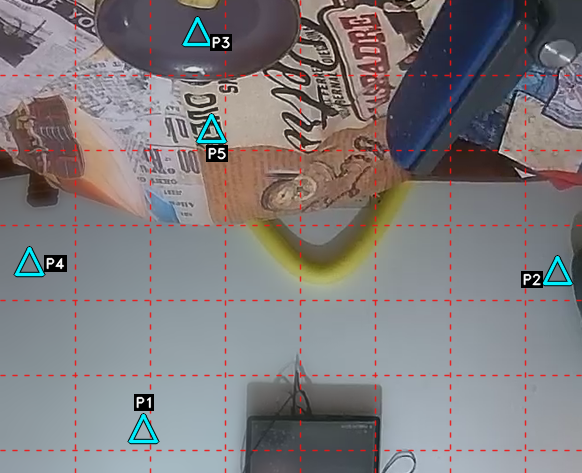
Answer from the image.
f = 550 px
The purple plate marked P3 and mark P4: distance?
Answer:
around 5.1 feet
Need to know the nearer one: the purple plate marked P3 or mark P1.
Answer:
the purple plate marked P3
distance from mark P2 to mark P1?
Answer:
around 4.9 feet
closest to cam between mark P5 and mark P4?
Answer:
mark P5
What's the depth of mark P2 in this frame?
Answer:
around 5.6 feet
